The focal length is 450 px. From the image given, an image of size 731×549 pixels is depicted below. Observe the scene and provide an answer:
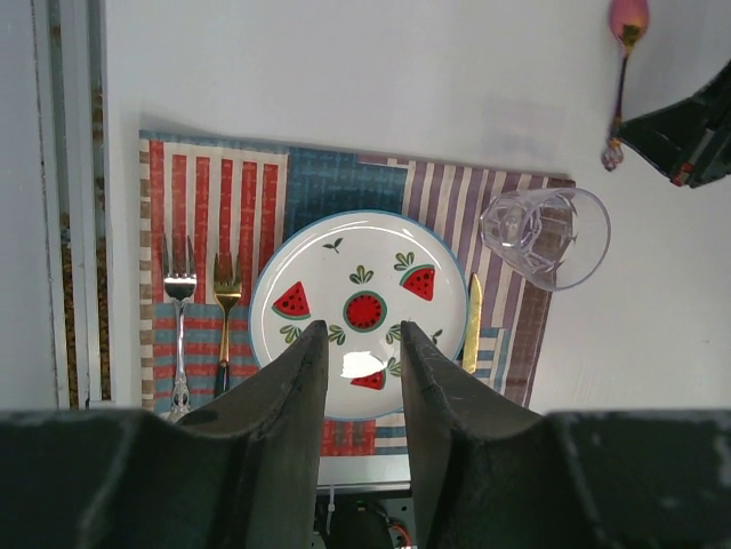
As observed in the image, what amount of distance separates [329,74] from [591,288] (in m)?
0.346

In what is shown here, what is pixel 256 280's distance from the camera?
39.9cm

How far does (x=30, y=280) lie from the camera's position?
386 millimetres

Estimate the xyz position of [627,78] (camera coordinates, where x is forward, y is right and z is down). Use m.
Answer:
(0.424, 0.249, -0.190)

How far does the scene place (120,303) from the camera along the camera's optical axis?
383mm

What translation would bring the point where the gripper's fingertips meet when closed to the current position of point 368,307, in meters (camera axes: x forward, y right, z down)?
(0.272, 0.002, 0.011)

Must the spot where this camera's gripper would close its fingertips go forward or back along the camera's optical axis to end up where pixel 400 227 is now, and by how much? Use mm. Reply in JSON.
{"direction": "forward", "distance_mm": 249}

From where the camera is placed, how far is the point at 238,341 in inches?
16.20

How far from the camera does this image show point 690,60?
0.432m

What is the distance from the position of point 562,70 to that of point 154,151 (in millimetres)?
364

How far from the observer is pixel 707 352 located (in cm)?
53.8

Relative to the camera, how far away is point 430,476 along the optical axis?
3.05 inches

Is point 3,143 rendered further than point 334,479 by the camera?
No

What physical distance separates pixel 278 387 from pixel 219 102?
1.080 ft

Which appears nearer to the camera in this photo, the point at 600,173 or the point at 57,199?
the point at 57,199

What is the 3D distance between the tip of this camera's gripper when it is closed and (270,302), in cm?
26.2

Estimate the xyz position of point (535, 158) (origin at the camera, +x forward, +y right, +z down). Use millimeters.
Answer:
(426, 160, -112)

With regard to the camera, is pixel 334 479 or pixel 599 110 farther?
pixel 334 479

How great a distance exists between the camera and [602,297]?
0.485 m

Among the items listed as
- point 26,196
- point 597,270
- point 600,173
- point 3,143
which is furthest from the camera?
point 597,270

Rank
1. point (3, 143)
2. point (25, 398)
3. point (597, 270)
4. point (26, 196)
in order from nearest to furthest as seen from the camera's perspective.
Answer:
point (3, 143), point (26, 196), point (25, 398), point (597, 270)

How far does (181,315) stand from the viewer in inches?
15.38

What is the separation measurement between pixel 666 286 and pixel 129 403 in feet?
1.888

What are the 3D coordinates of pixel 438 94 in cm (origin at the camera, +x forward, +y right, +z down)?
(39.2, 6.1, -16.0)

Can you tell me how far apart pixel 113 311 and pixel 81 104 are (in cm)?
17.5

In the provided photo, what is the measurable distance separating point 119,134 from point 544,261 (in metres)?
0.378

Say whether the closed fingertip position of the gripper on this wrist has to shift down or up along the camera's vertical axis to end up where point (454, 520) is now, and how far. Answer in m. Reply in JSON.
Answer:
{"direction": "down", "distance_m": 0.019}
